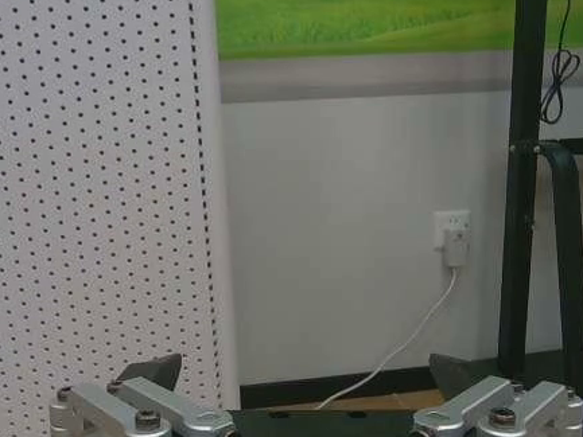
<question>Quick sanity check: the spot at pixel column 370, row 248 more than 60 inches out from the camera?</question>
<answer>no</answer>
<question>For the log: distance between the spot at pixel column 197, row 273 and the spot at pixel column 276, row 96 in inches?</question>
<answer>23.2 inches</answer>
<question>Guess how far the spot at pixel column 197, row 273 is from the lens. [inches]</question>
<answer>23.7 inches</answer>
<question>How far is the spot at pixel column 127, row 117 from where the picture was taken in inches?</question>
<answer>22.1 inches</answer>
